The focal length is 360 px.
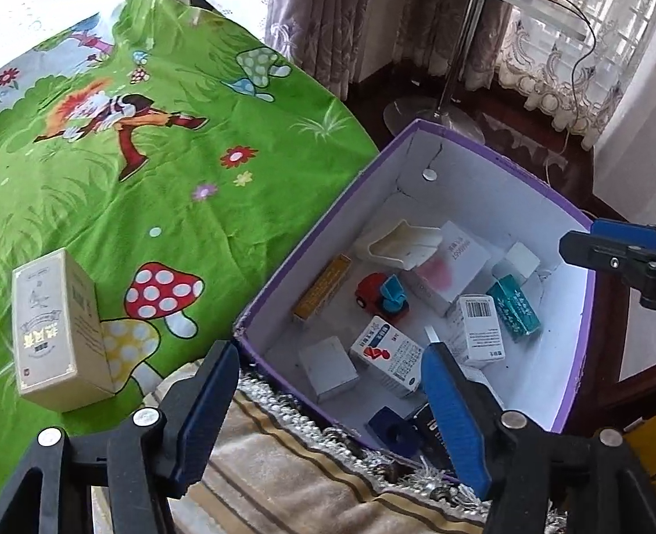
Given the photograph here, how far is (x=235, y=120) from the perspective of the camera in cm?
34.8

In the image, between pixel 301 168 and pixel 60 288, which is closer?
pixel 60 288

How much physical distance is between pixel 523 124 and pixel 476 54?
413 mm

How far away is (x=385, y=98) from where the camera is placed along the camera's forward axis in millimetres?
1427

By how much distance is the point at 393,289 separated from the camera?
0.336 metres

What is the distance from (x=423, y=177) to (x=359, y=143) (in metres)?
0.119

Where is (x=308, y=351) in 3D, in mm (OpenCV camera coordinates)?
(-16, 73, 302)

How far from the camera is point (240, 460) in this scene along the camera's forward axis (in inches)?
5.65

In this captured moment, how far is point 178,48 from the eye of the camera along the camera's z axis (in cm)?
38.1

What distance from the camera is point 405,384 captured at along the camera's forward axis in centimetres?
29.0

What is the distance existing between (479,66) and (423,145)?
1.341 meters

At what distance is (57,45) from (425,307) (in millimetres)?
726

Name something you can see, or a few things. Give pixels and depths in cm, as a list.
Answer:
- teal carton (515, 306): 35.2 cm
- green cartoon-printed bedsheet (113, 175): 29.9 cm
- brown striped fringed cushion (334, 508): 12.4 cm
- tall beige upright carton (58, 328): 17.0 cm

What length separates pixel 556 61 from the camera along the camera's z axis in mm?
1108

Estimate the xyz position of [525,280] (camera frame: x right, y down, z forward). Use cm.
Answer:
(22.6, 1.7, 36.6)

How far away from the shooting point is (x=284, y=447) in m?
0.159

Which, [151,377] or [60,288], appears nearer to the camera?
[60,288]

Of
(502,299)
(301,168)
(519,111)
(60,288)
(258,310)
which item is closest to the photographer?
(60,288)
